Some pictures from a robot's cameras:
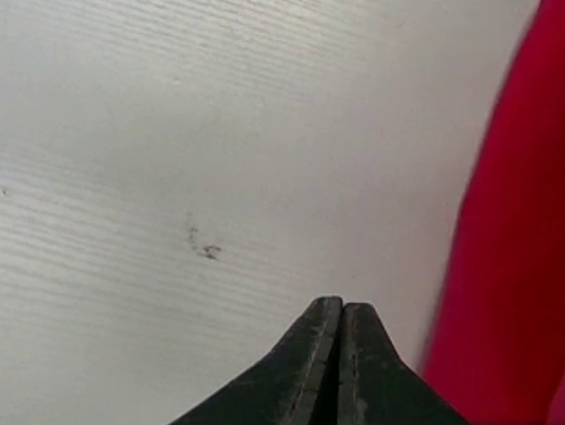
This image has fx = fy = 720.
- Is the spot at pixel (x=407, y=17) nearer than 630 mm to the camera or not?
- Yes.
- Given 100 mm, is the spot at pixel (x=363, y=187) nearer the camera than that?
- No.
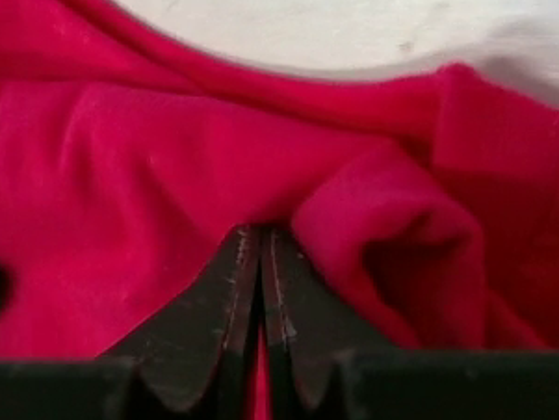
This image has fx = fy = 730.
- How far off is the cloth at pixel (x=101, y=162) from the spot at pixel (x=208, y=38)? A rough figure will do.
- About 39 mm.
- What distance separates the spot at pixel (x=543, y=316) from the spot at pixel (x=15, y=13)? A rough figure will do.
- About 144 mm.
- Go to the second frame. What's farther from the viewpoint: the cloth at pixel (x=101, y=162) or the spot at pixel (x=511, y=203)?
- The cloth at pixel (x=101, y=162).
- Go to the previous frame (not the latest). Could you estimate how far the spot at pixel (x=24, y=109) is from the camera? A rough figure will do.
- About 294 mm.
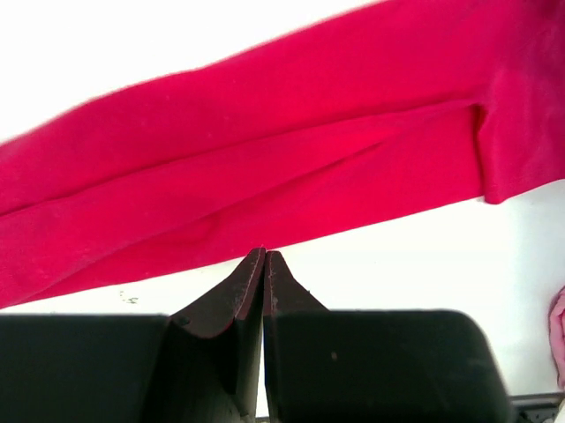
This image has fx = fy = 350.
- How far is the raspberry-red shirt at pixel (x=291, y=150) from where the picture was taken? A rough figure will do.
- About 277 mm.
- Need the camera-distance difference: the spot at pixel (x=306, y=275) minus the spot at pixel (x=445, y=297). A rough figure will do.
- About -70 mm.
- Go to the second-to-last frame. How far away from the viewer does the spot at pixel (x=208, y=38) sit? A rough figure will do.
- About 162 mm.
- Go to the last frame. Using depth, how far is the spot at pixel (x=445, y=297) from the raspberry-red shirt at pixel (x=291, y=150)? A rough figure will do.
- About 269 mm.
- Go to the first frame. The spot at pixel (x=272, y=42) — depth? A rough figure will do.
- About 300 mm.
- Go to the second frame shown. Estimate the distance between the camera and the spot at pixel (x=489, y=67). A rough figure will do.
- About 125 mm.
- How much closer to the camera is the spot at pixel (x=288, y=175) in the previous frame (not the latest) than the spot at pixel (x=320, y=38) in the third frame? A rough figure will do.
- 116 mm.
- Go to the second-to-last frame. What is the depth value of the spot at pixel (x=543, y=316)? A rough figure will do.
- About 128 mm.
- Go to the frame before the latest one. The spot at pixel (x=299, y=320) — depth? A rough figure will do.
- About 95 mm.
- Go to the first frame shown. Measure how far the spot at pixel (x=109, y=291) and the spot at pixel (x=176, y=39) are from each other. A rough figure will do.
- About 108 mm.
